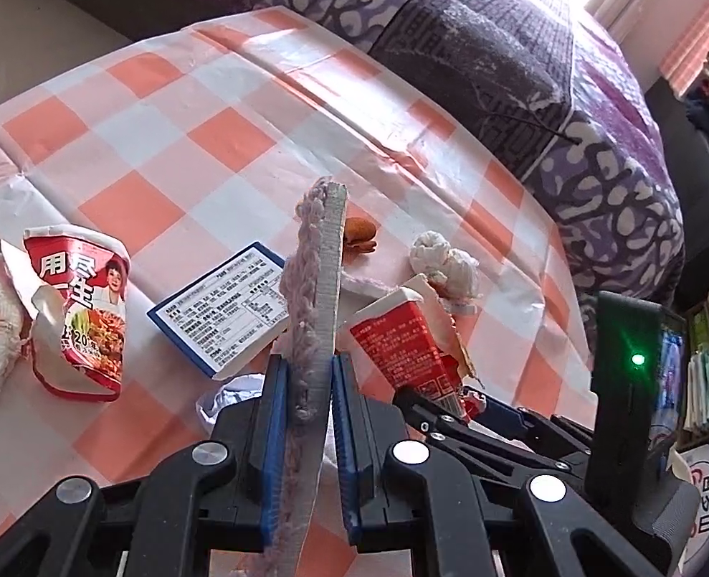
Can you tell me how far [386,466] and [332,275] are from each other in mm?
60

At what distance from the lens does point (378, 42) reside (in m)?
0.516

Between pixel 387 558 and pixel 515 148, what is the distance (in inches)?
19.32

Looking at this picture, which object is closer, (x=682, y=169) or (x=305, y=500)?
(x=305, y=500)

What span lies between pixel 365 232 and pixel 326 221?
0.691ft

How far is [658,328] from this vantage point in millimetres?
133

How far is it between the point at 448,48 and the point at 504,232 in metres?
0.258

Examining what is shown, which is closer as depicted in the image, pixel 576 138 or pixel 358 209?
pixel 358 209

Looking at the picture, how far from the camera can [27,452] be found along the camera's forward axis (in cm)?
17.8

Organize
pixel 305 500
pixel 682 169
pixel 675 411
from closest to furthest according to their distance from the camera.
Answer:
1. pixel 305 500
2. pixel 675 411
3. pixel 682 169

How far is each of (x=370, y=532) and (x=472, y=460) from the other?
111mm

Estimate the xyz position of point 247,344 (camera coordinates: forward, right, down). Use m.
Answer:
(0.233, -0.057, 0.030)

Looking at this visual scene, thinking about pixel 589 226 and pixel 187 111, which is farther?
pixel 589 226

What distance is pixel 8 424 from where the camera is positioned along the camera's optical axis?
0.587ft

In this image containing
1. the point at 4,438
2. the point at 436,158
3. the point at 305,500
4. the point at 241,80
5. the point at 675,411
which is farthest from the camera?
the point at 436,158

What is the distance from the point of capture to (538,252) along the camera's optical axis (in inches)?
17.70

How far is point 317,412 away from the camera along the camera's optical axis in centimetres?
11.3

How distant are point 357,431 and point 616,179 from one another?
1.915ft

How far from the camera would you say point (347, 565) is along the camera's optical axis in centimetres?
22.7

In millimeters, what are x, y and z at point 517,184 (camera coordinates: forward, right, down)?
(513, 205, -126)

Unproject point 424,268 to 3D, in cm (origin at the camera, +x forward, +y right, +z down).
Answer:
(34.2, 5.5, -1.6)

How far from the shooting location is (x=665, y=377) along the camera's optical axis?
13.3cm

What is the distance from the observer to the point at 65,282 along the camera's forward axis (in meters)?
0.182
